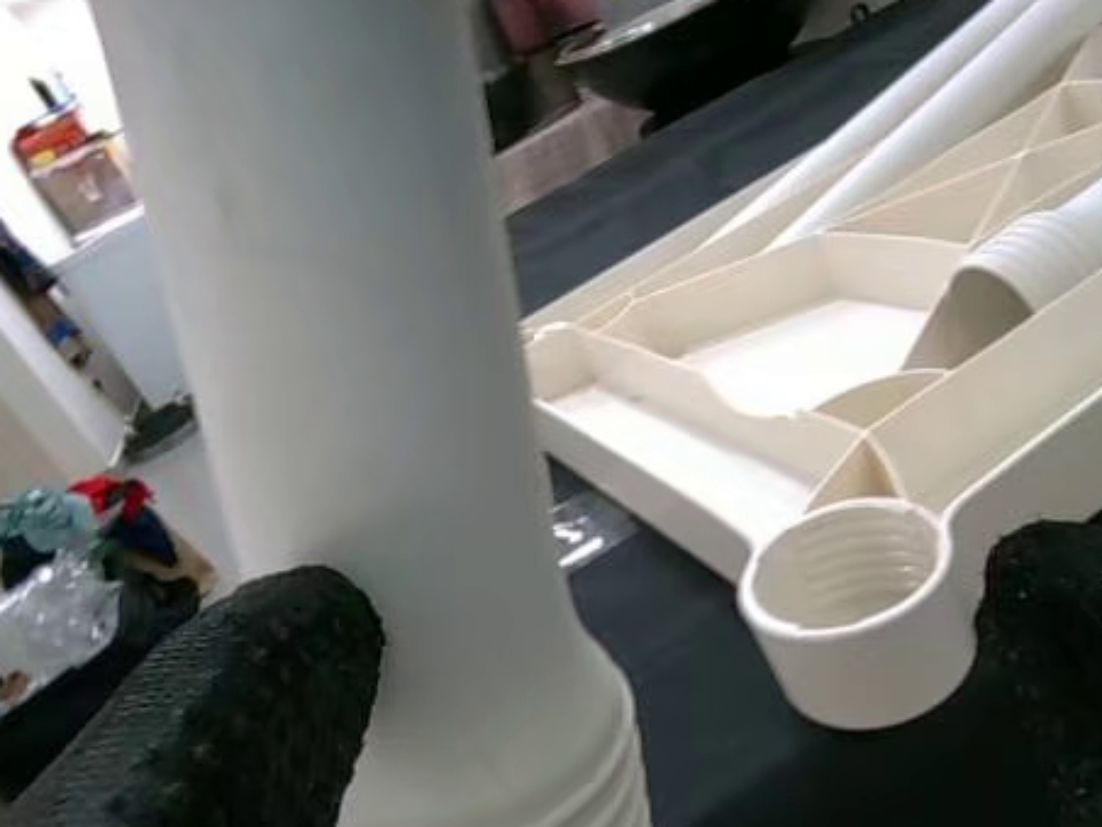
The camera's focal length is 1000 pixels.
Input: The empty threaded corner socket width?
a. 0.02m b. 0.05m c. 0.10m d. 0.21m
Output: b.
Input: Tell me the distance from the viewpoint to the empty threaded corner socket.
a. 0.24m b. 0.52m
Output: a.
